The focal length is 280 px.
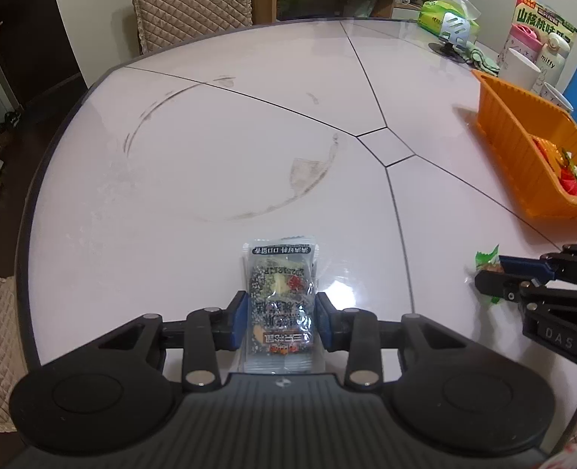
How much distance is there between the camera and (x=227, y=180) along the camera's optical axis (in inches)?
8.82

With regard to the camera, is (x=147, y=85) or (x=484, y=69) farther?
(x=484, y=69)

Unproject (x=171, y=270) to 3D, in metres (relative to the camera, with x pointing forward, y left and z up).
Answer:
(0.184, 0.082, -0.026)

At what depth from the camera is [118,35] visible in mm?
798

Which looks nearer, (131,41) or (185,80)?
(185,80)

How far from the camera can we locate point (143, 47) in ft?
2.387

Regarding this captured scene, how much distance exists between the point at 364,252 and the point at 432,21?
67.7 cm

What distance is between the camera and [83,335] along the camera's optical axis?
15.4cm

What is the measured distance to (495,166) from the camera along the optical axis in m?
0.258

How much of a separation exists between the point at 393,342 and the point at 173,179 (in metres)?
0.209

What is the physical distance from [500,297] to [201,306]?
21.1cm

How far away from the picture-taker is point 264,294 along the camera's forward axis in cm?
14.9

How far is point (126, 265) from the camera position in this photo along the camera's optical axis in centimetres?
18.3

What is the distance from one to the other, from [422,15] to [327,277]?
2.407ft

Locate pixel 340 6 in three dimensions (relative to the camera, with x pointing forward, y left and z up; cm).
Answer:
(106.0, -27.2, 116.1)

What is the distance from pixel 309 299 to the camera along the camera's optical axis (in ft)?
0.482
